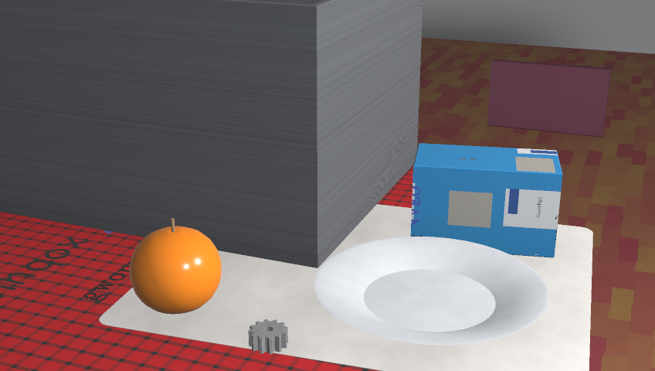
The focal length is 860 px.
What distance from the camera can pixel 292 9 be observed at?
658 millimetres

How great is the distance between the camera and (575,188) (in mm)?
2863

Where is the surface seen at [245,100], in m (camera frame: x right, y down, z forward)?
(-0.067, -0.070, 0.699)

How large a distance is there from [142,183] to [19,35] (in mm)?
170

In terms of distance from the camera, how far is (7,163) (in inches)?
32.26

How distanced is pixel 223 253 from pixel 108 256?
10.0cm

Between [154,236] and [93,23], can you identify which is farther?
[93,23]

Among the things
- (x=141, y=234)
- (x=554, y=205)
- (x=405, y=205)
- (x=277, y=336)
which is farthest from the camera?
(x=405, y=205)

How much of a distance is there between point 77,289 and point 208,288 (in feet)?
0.416

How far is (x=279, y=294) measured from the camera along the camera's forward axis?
0.682 m

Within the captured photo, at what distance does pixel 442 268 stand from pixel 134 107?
298mm

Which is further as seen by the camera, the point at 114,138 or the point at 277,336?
the point at 114,138

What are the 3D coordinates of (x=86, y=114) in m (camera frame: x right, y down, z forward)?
(-0.215, -0.064, 0.765)

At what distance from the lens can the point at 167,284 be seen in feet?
2.030

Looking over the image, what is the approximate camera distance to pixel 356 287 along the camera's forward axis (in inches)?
26.75

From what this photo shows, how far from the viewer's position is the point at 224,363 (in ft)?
1.934

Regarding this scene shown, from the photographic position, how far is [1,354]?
600 millimetres
